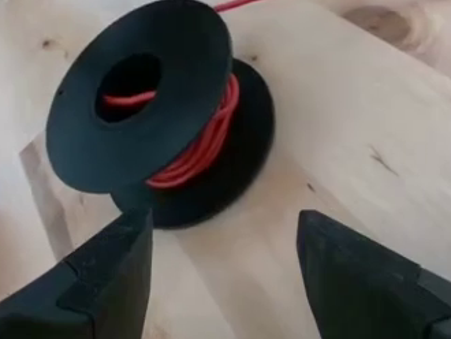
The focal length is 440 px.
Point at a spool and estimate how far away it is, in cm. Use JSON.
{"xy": [161, 51], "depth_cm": 13.1}
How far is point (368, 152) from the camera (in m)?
0.12
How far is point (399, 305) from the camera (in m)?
0.07
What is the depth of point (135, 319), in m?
0.09
